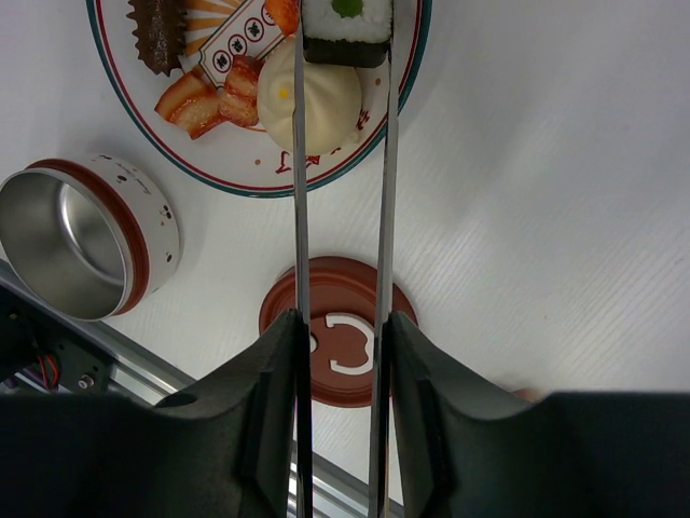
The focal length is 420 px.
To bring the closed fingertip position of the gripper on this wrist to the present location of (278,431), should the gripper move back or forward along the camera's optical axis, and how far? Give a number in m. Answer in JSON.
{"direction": "back", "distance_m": 0.071}

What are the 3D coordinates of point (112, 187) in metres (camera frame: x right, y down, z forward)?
(-0.152, -0.049, 0.269)

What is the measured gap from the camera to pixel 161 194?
300 mm

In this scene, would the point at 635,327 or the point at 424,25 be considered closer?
the point at 424,25

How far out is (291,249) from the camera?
29.5 cm

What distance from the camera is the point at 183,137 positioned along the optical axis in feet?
0.876

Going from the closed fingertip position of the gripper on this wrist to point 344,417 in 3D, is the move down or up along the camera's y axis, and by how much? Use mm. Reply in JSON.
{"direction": "down", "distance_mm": 105}

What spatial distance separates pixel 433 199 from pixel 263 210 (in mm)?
115

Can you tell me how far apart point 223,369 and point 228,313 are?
254 mm

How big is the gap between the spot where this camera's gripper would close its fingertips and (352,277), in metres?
0.123

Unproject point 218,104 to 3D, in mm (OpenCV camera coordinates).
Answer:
(-79, -96, 253)

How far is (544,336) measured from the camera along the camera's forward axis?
0.266m

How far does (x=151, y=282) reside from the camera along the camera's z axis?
11.57 inches

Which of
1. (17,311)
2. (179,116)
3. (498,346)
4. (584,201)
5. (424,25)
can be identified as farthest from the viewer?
(17,311)

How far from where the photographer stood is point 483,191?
0.242 meters

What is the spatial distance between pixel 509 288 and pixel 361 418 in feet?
0.526

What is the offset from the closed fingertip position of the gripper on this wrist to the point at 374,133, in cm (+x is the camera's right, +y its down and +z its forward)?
(1.5, -8.9, 7.6)

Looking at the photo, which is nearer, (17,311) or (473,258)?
(473,258)

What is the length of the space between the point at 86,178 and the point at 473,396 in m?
0.277

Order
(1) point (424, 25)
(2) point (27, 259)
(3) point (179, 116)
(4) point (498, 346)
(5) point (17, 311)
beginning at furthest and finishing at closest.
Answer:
(5) point (17, 311), (2) point (27, 259), (4) point (498, 346), (3) point (179, 116), (1) point (424, 25)

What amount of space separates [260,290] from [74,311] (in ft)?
0.452

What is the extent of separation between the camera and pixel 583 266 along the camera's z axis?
242 millimetres

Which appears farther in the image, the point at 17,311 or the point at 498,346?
the point at 17,311

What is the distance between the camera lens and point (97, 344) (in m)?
0.398

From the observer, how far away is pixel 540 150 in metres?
0.225

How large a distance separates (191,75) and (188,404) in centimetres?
23.8

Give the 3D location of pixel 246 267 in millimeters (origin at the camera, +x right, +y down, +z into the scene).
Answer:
(-76, 3, 312)
